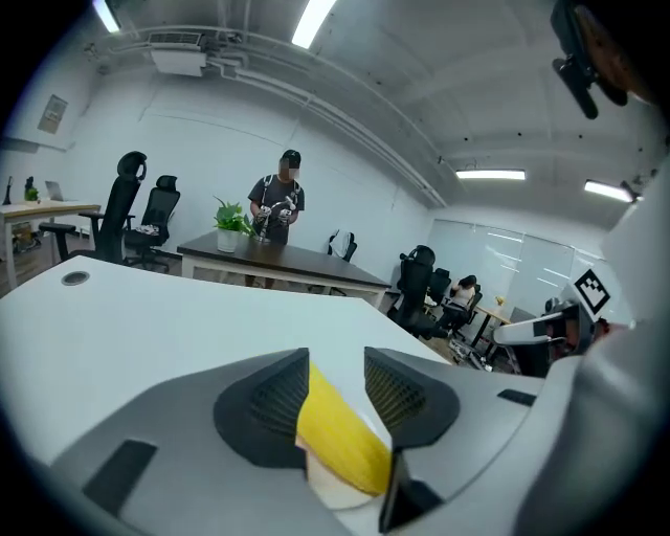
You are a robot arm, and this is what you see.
[INFO] spatial distance the spot at 432,304 to the spot at 333,244 (feet): 7.0
[INFO] pixel of the plant: 230,219
